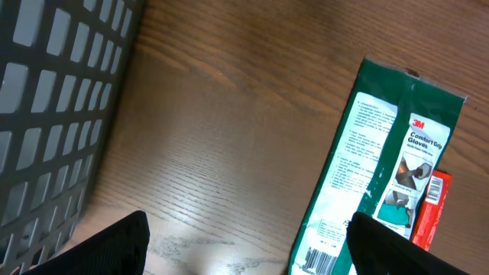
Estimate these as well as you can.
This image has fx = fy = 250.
> How much approach distance remains between the fingertips and the green pack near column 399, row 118?
20.1 cm
> I need the approach-axis distance from the fingertips to the grey basket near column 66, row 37.
9.3 cm
> Operator question: how far should I jog the arm left/right and up/down to center on the grey basket?
Left: 11.0 cm, up: 6.1 cm
> Where's the green pack relative to the claw, left or right?
Right
